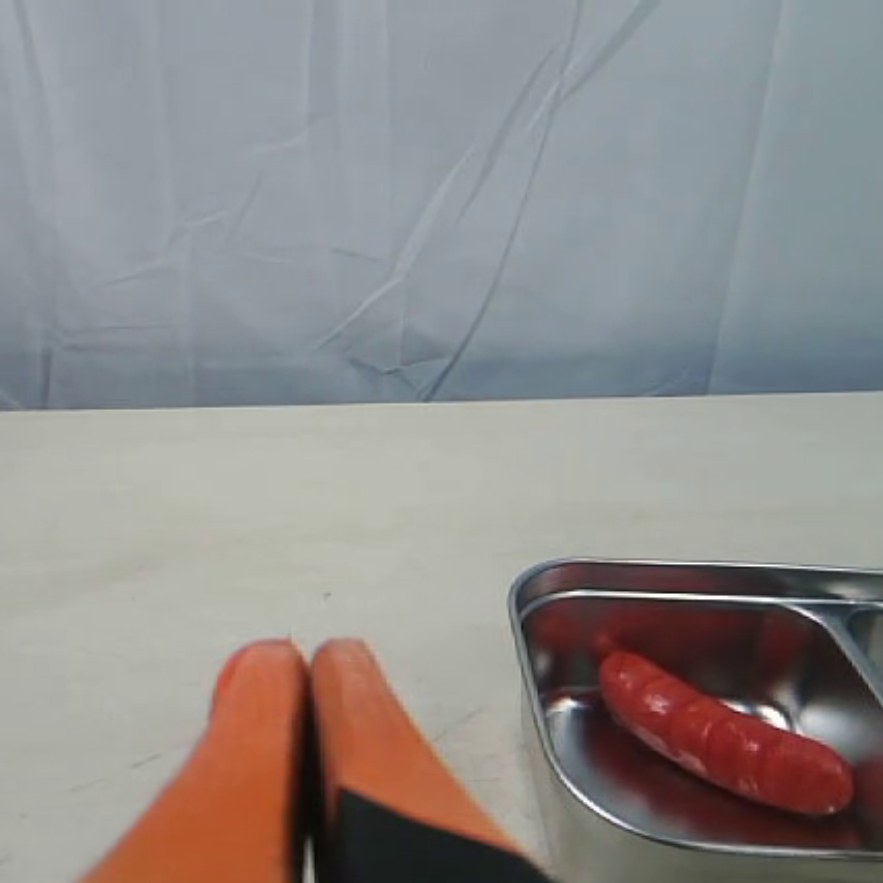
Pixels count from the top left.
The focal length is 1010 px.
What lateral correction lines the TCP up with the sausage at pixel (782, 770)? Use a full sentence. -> With respect to the gripper tips, the lateral displacement of the sausage at pixel (782, 770) is 6.9 inches right.
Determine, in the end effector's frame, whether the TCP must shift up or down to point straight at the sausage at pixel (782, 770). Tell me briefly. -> The gripper should go down.
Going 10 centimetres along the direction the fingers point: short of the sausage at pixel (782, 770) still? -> yes
